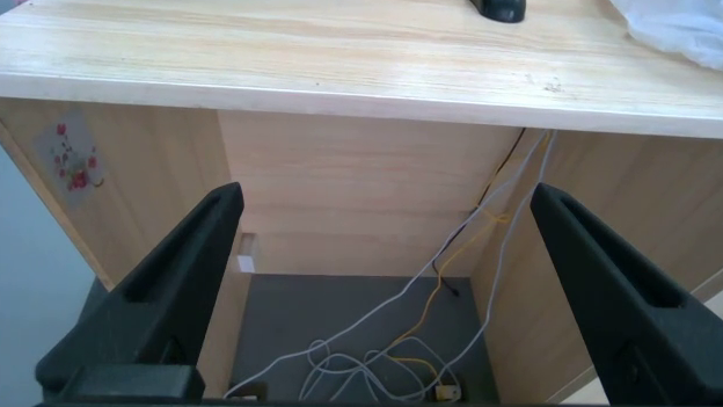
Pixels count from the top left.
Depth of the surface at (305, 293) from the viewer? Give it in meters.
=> 1.197 m
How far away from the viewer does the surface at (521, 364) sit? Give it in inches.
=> 37.8 in
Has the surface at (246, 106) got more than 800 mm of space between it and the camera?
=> Nope
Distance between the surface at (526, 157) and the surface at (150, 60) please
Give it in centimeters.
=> 82.5 cm
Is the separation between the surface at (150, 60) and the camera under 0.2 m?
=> Nope
